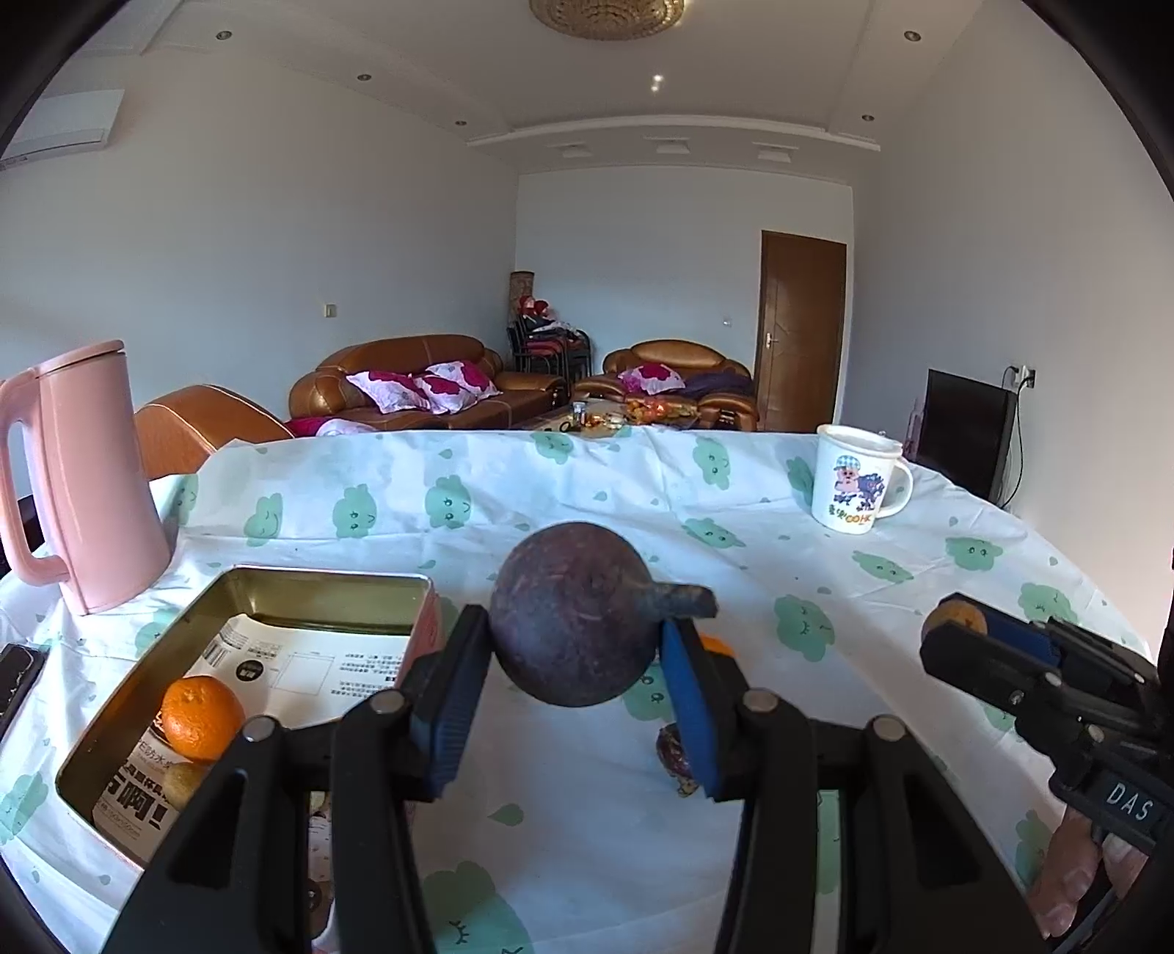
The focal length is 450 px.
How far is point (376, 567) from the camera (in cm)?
32.5
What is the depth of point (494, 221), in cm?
393.6
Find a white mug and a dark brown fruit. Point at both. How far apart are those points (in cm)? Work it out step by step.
White mug: at (858, 461), depth ≈ 37.7 cm
Dark brown fruit: at (577, 604), depth ≈ 10.0 cm
Offset in the image plane ≈ 28.5 cm
Depth offset = 37.7 - 10.0 = 27.7 cm
Straight-line distance = √(offset in the image plane² + depth offset²) = √(28.5² + 27.7²) = 39.7 cm
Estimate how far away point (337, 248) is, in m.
2.36
